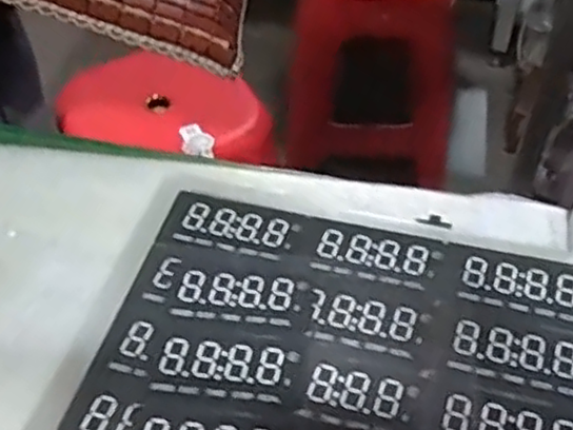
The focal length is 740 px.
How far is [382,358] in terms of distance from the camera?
0.438 m

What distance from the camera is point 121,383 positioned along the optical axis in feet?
1.398

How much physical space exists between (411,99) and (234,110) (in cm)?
50.0

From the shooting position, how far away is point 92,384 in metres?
0.425

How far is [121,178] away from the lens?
1.792 ft

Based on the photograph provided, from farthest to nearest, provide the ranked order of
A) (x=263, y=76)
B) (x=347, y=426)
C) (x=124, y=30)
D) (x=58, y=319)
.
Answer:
(x=263, y=76), (x=124, y=30), (x=58, y=319), (x=347, y=426)

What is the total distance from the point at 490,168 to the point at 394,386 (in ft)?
4.569

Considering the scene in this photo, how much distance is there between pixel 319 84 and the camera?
1450 mm

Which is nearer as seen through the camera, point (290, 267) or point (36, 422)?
point (36, 422)

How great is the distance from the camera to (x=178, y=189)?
1.773ft

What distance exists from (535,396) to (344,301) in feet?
0.404

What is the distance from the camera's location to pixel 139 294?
0.471 metres

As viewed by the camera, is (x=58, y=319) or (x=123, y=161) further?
(x=123, y=161)

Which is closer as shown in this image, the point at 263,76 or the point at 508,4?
the point at 508,4

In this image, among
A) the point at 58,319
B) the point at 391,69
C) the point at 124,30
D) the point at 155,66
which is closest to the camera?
the point at 58,319

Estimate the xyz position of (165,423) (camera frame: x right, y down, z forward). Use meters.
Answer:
(-0.067, 0.115, 0.409)

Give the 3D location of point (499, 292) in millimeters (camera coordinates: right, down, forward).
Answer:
(135, 49, 471)

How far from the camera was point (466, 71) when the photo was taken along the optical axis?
6.773 feet

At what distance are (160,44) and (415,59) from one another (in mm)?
812

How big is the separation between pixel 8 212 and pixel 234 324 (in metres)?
0.195

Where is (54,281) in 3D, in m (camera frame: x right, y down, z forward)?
(-0.149, 0.043, 0.476)

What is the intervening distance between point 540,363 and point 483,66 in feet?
5.733

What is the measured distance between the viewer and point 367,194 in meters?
0.541
